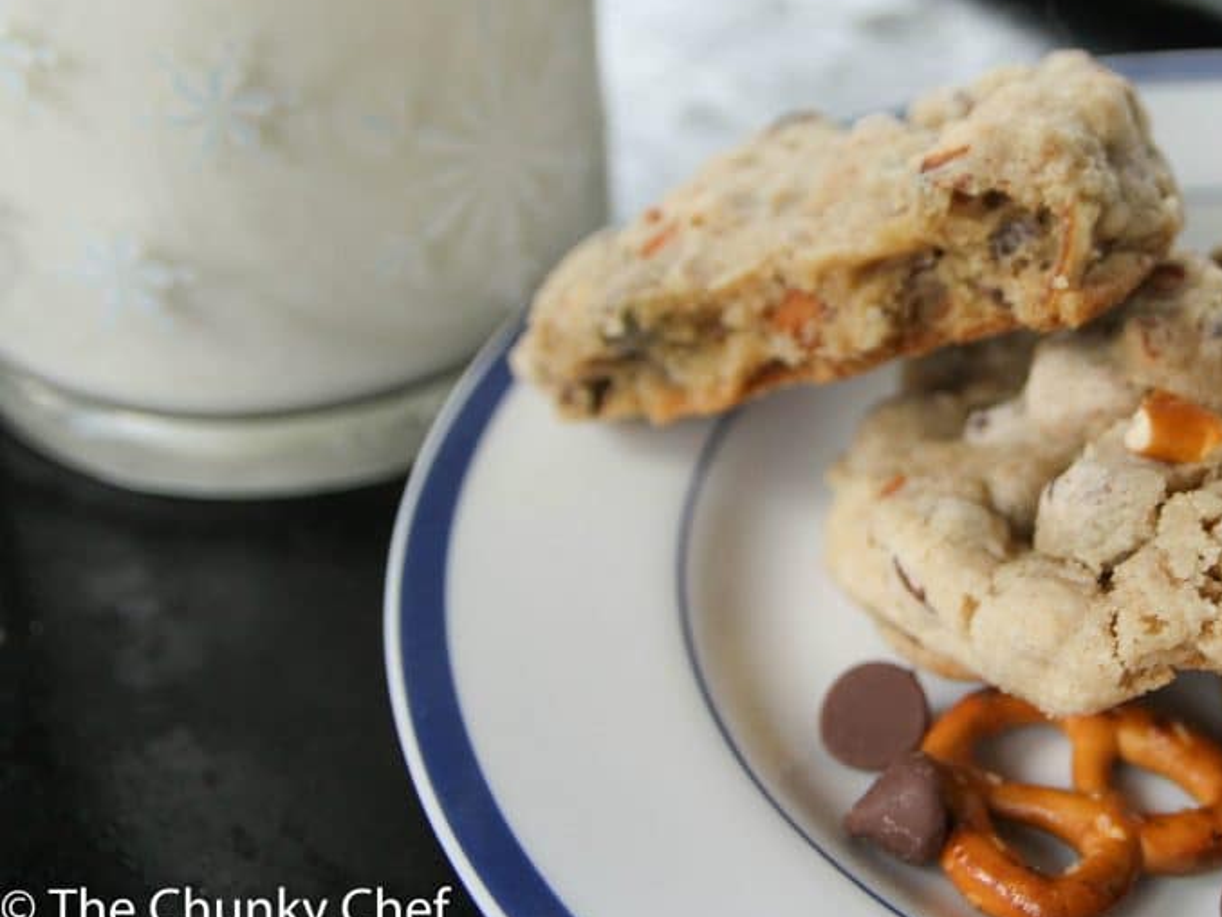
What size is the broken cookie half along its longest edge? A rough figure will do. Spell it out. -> seven centimetres
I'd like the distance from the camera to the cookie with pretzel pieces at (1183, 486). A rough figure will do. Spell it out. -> twenty-eight centimetres
